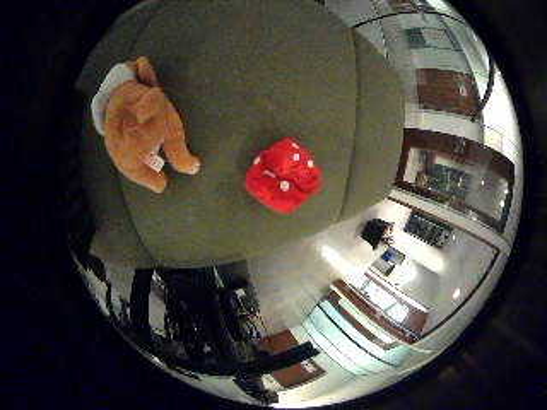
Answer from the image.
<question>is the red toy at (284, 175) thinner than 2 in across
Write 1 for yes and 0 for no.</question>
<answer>0</answer>
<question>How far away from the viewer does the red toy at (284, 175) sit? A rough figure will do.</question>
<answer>About 0.19 m.</answer>
